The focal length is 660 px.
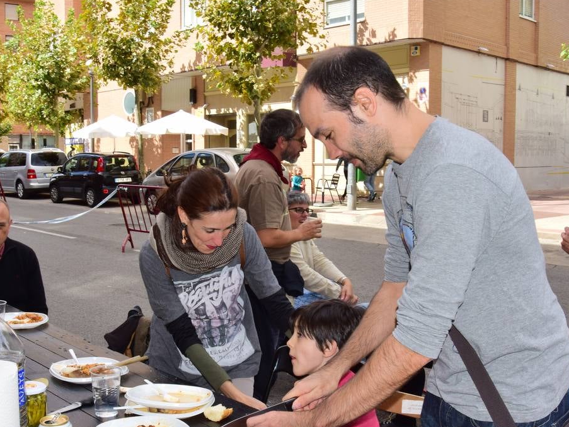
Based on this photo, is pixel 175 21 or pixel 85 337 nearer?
pixel 85 337

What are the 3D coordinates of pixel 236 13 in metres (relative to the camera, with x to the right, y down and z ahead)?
(-1.21, -5.04, 16.69)

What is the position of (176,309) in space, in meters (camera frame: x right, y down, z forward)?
(-0.50, 0.44, 2.99)

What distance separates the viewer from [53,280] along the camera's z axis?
29.9ft

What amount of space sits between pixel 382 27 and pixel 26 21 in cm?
1872

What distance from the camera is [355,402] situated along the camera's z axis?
1.82 meters

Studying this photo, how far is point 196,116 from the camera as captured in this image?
73.8ft

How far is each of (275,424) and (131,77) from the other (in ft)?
70.9

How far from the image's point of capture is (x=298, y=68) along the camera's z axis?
2022cm

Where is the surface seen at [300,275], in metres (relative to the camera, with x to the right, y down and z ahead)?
(0.12, 0.44, 4.71)

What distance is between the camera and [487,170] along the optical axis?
174cm

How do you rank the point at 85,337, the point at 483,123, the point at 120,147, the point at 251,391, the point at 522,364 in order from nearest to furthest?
1. the point at 522,364
2. the point at 251,391
3. the point at 85,337
4. the point at 483,123
5. the point at 120,147

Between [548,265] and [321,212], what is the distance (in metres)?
7.15

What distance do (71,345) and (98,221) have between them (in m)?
12.8

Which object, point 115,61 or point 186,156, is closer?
point 186,156

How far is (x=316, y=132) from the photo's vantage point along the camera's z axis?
6.59 feet

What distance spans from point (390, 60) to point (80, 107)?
18.6 m

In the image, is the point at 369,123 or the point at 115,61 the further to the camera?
the point at 115,61

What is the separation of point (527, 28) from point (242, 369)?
21425 mm

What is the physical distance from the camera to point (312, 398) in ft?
7.09

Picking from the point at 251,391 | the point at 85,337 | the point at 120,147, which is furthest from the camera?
the point at 120,147

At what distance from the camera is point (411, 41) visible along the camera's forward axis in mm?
18134

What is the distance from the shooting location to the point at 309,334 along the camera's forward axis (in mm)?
2936
